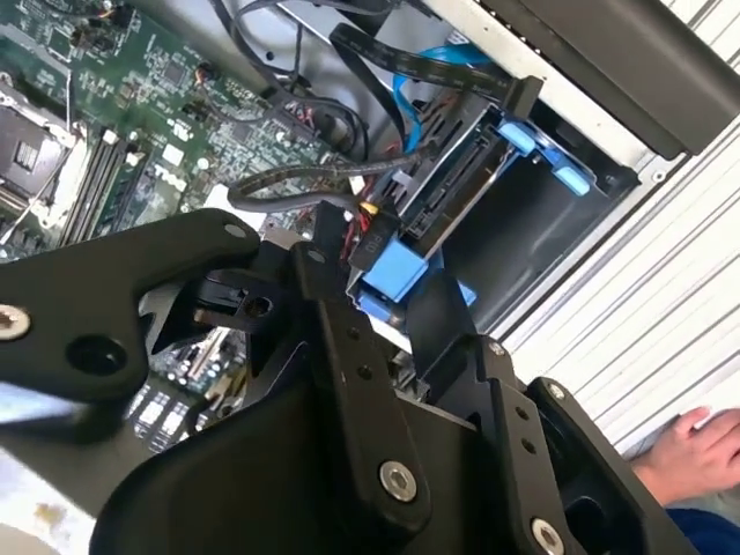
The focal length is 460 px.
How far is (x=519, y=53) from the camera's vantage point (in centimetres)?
16.5

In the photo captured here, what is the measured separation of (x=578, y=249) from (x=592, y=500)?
129mm

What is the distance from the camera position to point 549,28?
0.160 m

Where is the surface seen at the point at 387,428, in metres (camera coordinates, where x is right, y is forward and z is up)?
(0.003, 0.073, -0.025)

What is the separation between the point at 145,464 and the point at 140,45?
1.103ft

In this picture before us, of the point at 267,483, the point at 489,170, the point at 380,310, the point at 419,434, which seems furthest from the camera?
the point at 380,310

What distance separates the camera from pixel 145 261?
3.31 inches

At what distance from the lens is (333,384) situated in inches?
3.05

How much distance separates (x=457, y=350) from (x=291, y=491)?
0.068m

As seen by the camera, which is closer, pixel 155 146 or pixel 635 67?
pixel 635 67

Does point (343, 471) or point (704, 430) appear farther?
point (704, 430)

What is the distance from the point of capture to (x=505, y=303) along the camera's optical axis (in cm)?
22.5

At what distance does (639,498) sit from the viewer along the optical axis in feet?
0.293

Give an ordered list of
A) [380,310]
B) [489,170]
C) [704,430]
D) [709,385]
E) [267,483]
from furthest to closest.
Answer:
[704,430], [709,385], [380,310], [489,170], [267,483]

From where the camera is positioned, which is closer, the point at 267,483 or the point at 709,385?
the point at 267,483

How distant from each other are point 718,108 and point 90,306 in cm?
21.0

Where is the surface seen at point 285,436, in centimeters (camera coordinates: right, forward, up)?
(-1.3, 7.3, -2.6)

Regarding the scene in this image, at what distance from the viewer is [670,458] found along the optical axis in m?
0.581

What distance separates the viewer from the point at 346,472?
0.065 metres

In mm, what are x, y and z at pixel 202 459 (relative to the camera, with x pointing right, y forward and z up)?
(-23, 62, -25)

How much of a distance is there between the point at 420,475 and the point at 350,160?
0.961ft

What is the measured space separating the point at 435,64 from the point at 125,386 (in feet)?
0.448

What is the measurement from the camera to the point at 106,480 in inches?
2.39
